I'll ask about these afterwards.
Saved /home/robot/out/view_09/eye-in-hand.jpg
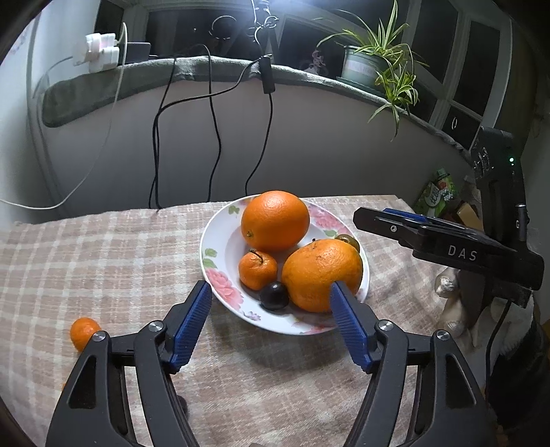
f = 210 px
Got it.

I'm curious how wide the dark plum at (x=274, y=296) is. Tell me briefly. The dark plum at (x=274, y=296): about 0.027 metres.
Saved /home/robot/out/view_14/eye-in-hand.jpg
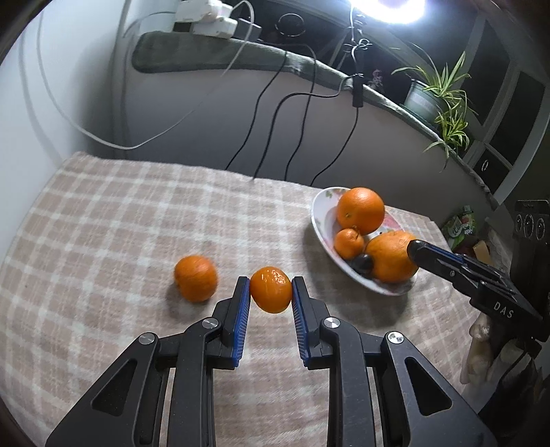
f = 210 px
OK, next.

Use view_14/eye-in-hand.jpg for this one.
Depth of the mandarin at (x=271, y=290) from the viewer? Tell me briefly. 0.113 metres from the camera.
